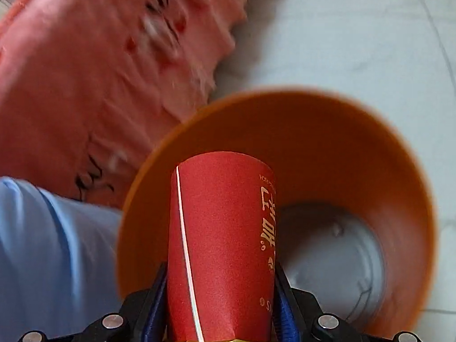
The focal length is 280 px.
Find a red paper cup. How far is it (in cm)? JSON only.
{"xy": [223, 223], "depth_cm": 10.6}
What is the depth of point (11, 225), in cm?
21.0
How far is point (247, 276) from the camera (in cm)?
9.8
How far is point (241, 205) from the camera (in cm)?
11.1
